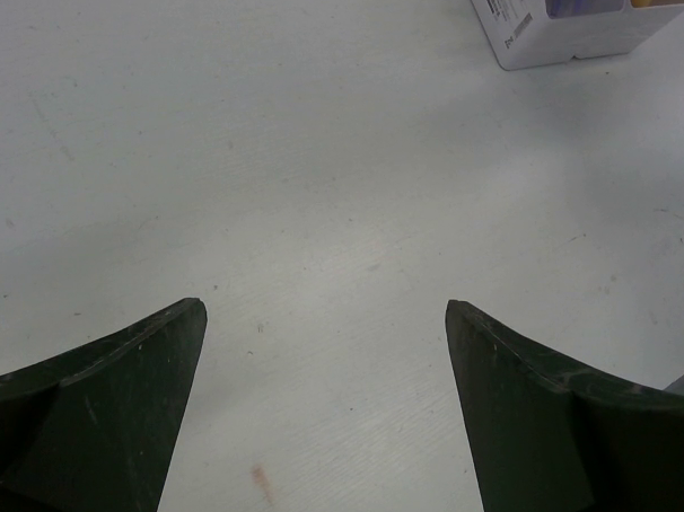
Q: i need the depth for pixel column 69, row 221
Give it in centimetres.
A: 31.9
Q: camera to pixel column 597, row 326 distance pls
Give it in centimetres.
A: 39.8
Q: Is pixel column 665, row 59 at a shallower depth than pixel column 441, row 318? True or false?
A: False.
Q: quick q: pixel column 465, row 294 under 22 cm from the cam? True or false?
A: False.
Q: Guess how far pixel column 666, row 72 is from the lens. Give it in centimetres.
A: 50.8
